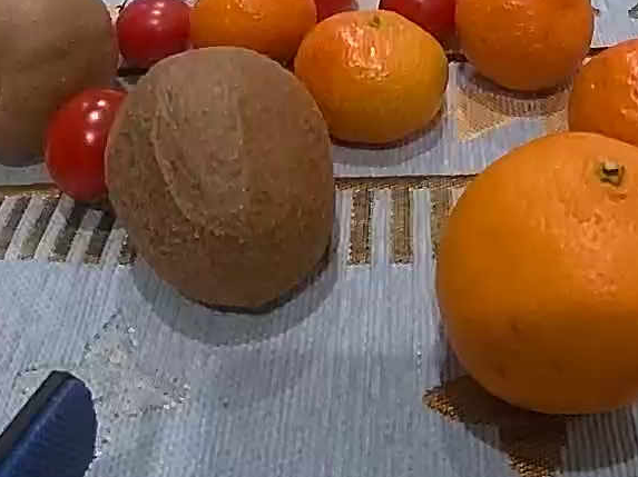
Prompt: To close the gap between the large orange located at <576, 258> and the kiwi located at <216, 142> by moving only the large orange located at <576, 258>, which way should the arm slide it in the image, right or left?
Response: Left.

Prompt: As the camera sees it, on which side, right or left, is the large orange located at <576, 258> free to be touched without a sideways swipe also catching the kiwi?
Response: Right.

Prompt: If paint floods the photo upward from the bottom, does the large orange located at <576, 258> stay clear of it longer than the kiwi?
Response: No.

